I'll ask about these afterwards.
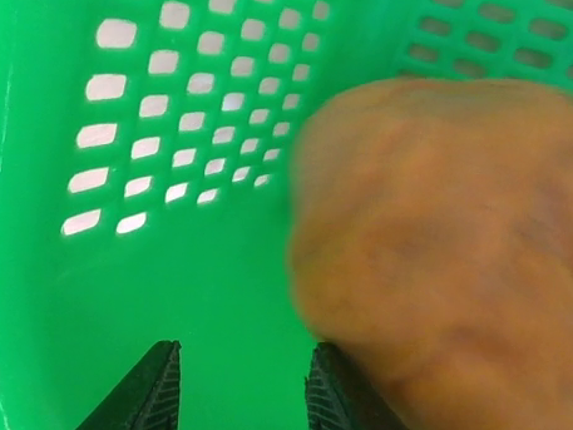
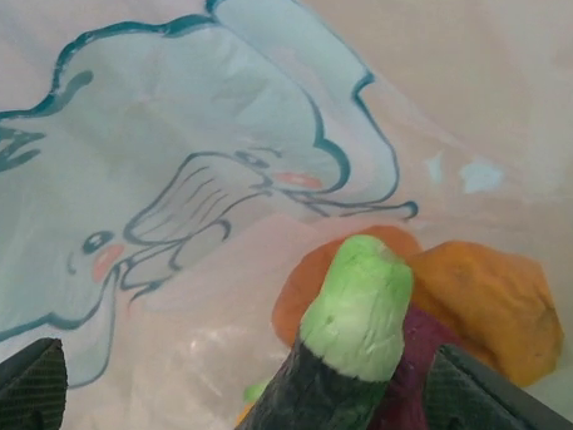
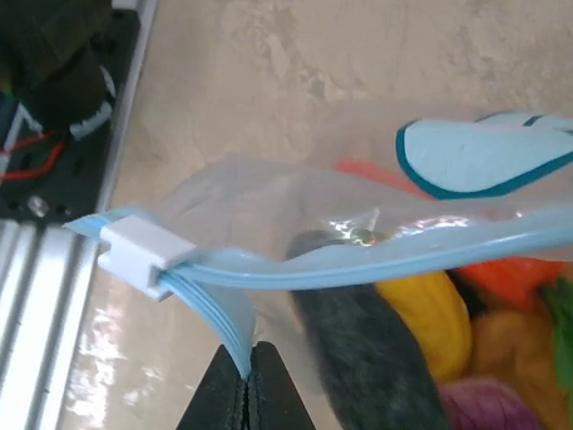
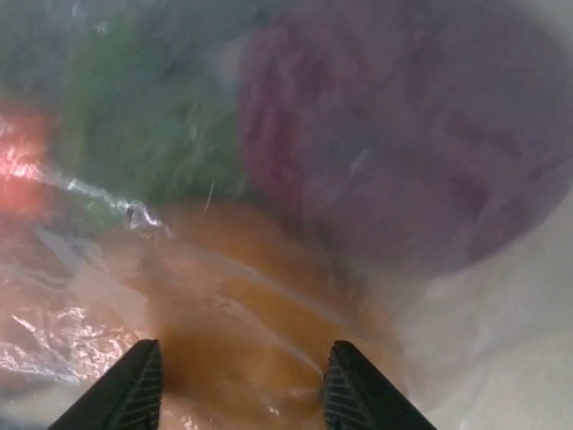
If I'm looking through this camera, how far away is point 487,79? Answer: The distance between the lens and point 487,79 is 0.120 m.
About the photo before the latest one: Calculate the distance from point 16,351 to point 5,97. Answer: The actual distance between point 16,351 and point 5,97 is close to 0.202 m.
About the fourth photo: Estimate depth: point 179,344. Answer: In camera coordinates, point 179,344 has a depth of 0.122 m.
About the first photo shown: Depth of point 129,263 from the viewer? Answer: The camera sees point 129,263 at a depth of 0.123 m.
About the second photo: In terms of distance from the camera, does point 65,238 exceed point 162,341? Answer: Yes
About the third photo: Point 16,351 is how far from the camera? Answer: The camera's distance to point 16,351 comes out to 0.298 m.
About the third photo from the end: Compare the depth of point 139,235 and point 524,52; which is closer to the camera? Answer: In the comparison between point 139,235 and point 524,52, the closer to the camera is point 524,52.
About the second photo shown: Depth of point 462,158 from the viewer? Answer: Point 462,158 is at a depth of 0.352 m.
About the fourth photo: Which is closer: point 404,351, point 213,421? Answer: Of point 404,351 and point 213,421, the shallower in depth is point 213,421.
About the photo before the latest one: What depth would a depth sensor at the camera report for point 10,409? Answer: The distance from the camera to point 10,409 is 0.285 m.
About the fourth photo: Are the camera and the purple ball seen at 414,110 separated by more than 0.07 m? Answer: Yes
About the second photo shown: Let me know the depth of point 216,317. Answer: The camera is separated from point 216,317 by 0.362 m.
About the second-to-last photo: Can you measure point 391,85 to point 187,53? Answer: A string stretched from point 391,85 to point 187,53 would measure 0.166 m.
